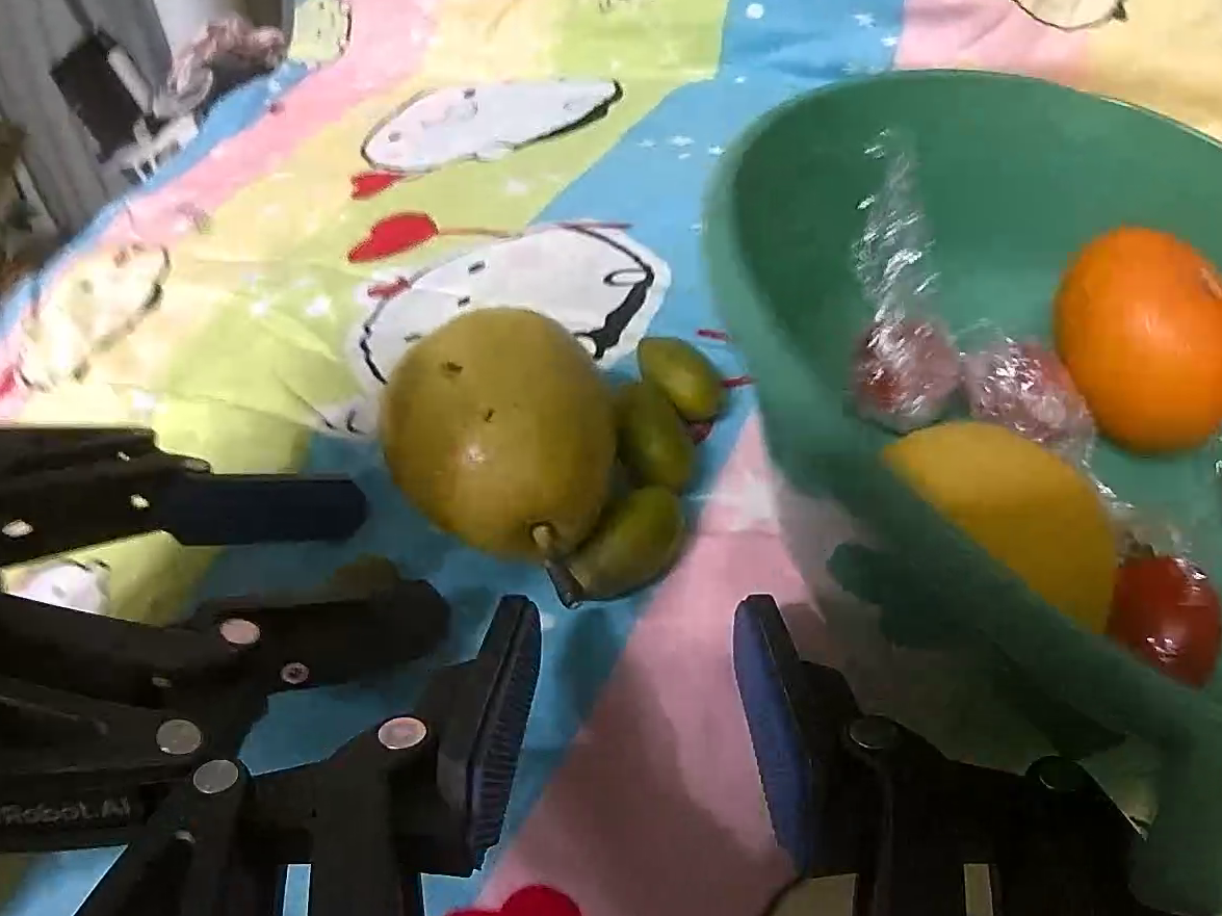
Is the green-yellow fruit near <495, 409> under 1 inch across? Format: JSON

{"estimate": false}

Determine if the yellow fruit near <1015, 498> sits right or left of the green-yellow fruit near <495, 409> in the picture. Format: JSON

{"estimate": "right"}

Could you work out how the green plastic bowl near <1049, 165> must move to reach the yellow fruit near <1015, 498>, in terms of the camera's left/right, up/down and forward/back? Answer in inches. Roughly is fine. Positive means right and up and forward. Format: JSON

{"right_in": -3, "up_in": -4, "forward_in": -3}

